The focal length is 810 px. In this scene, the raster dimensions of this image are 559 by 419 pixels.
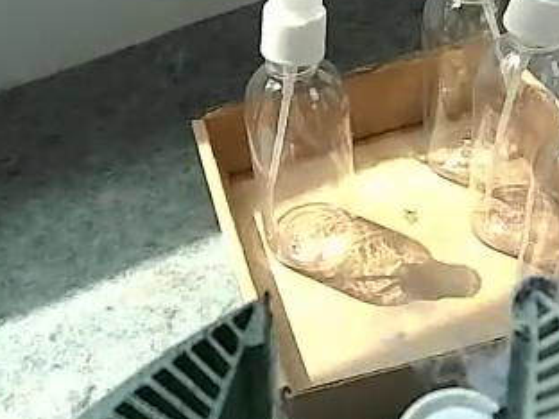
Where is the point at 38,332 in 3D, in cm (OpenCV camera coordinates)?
(-9.5, 4.9, 32.3)

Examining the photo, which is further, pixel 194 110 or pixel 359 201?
pixel 194 110

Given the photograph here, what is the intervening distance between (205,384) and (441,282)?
212 mm

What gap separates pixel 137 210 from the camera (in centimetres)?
35.5

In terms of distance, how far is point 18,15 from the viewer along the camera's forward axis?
461mm

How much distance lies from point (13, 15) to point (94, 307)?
213 mm

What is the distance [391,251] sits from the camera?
32.5 centimetres

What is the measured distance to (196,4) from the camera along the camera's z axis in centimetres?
50.2

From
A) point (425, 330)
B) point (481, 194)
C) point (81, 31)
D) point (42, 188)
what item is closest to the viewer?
point (425, 330)

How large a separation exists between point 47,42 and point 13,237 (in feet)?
0.532

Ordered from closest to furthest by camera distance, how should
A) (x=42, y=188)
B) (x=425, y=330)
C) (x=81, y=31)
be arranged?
(x=425, y=330), (x=42, y=188), (x=81, y=31)

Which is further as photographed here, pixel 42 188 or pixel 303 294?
pixel 42 188

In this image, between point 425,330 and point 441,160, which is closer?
point 425,330

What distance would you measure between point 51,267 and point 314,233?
0.112 metres

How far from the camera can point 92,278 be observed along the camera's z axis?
1.099ft

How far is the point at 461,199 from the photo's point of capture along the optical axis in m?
0.336

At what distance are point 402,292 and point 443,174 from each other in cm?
6.1

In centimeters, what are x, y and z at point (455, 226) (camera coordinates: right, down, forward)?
(7.2, 0.7, 32.9)

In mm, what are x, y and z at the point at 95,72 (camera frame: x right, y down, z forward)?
(-94, -70, 414)

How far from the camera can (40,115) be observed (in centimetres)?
40.0

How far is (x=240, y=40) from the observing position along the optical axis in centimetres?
41.6

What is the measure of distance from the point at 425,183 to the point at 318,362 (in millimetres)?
96

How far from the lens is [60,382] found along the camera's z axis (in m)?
0.308
